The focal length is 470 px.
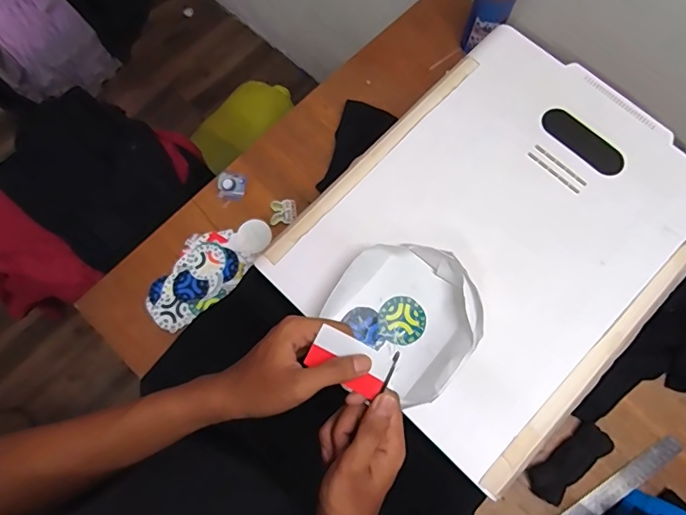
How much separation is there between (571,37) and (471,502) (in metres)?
0.951

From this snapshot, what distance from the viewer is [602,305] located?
1.874ft

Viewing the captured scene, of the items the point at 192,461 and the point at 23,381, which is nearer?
the point at 192,461

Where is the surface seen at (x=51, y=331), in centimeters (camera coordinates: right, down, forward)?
(-91.8, 23.4, 148.9)

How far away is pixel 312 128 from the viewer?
2.641ft

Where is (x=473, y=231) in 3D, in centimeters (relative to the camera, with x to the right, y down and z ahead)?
(16.6, -3.4, 60.1)

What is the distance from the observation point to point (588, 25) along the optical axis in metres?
0.996

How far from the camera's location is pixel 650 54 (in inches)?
36.57

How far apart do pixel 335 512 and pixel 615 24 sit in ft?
3.464

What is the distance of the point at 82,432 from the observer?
374mm

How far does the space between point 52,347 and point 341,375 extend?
1434mm

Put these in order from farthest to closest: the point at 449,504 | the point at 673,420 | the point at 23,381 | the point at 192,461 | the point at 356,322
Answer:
the point at 23,381
the point at 673,420
the point at 449,504
the point at 356,322
the point at 192,461

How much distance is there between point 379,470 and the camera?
0.390 metres

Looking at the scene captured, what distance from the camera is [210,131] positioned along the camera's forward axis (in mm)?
1574

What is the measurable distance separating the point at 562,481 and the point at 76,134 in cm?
111.5

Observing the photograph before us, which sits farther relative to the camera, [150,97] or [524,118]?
[150,97]

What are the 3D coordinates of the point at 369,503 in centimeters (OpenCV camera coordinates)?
(2.1, 19.9, 38.1)

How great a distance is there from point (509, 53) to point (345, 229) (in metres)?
0.350

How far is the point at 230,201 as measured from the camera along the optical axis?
791 mm

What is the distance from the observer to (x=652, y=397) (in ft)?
2.310

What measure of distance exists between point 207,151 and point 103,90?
1.797 feet

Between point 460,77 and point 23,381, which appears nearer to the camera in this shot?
point 460,77

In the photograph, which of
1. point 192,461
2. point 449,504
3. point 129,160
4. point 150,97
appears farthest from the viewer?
point 150,97
